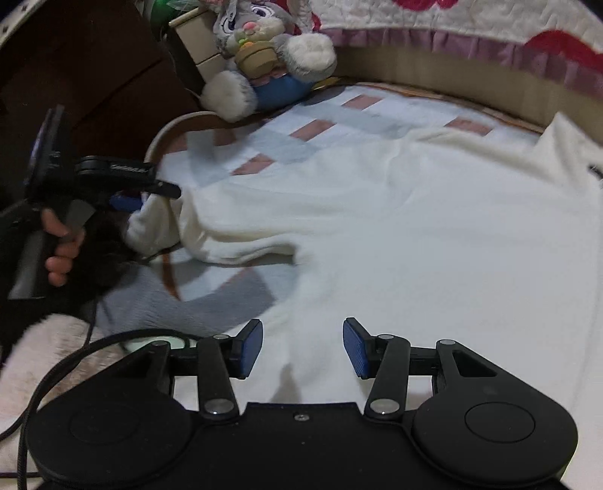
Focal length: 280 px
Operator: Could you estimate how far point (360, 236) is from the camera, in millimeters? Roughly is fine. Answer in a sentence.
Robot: In camera coordinates, point (360, 236) has a depth of 277 mm.
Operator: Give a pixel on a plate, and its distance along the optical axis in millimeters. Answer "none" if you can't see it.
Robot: none
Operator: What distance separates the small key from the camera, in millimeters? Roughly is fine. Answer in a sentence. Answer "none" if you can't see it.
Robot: none
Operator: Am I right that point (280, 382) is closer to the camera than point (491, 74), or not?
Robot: yes
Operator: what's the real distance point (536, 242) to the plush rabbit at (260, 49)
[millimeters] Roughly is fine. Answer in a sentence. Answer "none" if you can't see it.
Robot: The Euclidean distance from point (536, 242) to the plush rabbit at (260, 49) measures 599 mm.
